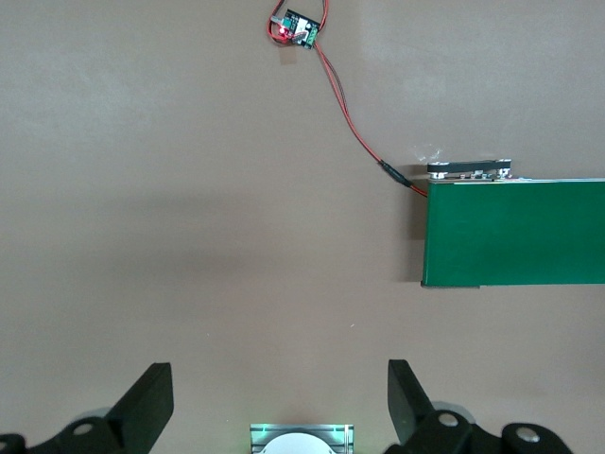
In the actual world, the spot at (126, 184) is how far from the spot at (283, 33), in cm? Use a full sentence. Going straight from the spot at (126, 184) to the spot at (283, 33) covers 32.6 centimeters.
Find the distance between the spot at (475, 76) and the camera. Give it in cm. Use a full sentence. From the viewpoint of this photo, the spot at (475, 76) is 51.3 centimeters away.
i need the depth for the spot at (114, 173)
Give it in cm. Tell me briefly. The spot at (114, 173) is at a depth of 56.4 centimeters.
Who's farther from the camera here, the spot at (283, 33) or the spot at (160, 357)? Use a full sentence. Of the spot at (283, 33) and the spot at (160, 357), the camera is farther from the spot at (160, 357).
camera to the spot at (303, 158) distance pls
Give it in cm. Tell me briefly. The depth of the spot at (303, 158) is 55.0 centimeters.
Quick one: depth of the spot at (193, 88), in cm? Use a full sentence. The z-distance from the camera to the spot at (193, 88) is 52.7 centimeters.
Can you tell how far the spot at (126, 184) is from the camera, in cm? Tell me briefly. The spot at (126, 184) is at a depth of 56.8 centimeters.
